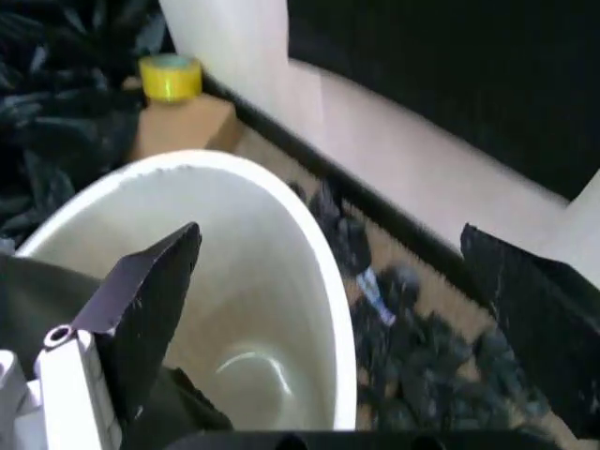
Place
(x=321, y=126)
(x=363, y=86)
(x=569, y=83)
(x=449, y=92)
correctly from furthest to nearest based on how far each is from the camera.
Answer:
(x=321, y=126) > (x=363, y=86) > (x=449, y=92) > (x=569, y=83)

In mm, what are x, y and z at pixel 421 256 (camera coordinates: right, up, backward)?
(194, -35, -468)

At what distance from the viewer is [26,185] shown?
1.669ft

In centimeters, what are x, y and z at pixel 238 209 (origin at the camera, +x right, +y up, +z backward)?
(-4.8, 1.1, -25.5)

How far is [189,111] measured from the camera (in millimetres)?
630

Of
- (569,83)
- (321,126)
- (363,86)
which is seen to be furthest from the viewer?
(321,126)

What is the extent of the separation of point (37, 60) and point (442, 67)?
753 millimetres

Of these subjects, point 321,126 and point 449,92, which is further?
point 321,126

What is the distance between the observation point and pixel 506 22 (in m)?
0.214

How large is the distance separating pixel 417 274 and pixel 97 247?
41.5cm

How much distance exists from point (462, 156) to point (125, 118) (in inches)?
24.90

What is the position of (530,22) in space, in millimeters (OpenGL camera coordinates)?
(161, 104, -205)

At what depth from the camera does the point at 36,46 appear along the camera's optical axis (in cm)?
59.8

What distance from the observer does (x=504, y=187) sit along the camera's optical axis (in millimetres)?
321

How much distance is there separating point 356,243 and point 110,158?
0.460 metres

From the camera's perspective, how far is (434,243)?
1.438ft

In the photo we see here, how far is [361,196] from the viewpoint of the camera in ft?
1.656

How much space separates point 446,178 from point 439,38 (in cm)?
15.3

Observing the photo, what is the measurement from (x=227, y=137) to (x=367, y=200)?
0.304 m

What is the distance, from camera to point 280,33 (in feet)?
1.449

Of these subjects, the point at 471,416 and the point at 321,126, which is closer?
the point at 471,416

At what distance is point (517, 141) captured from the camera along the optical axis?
24.7cm

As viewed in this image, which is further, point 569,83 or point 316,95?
point 316,95
